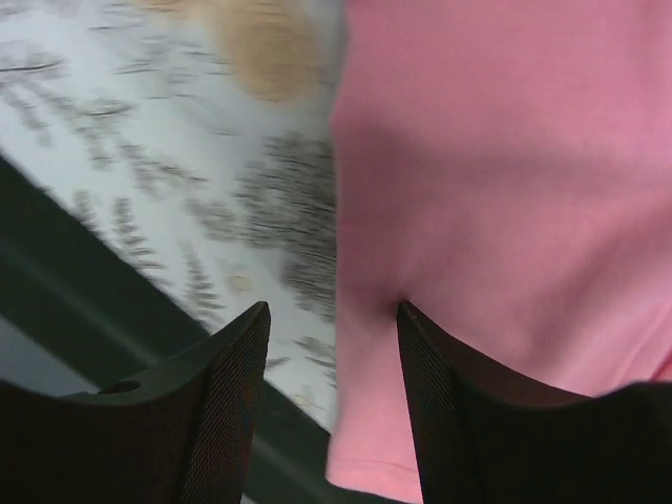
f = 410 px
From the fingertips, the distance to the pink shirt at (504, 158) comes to 7.6 cm.
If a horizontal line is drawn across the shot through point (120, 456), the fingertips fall above it.
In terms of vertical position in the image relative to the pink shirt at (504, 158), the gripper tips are further down.
